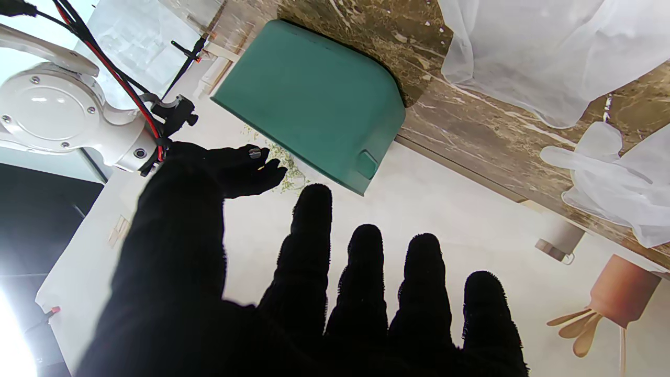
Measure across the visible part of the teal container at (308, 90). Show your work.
True span ~ 14.1 cm
Edge pixels: (285, 148), (350, 49)
Span in the image = sqrt((350 - 285)**2 + (148 - 49)**2) = 118 px
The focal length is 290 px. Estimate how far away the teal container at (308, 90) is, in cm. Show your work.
Distance = focal length * true span / span in the image = 290 * 14.1 / 118 = 34.7 cm
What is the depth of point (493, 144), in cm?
37.2
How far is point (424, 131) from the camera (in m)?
0.489
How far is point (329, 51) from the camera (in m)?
0.347
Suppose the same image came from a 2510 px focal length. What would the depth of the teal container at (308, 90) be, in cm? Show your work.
Distance = focal length * true span / span in the image = 2510 * 14.1 / 118 = 299.9 cm
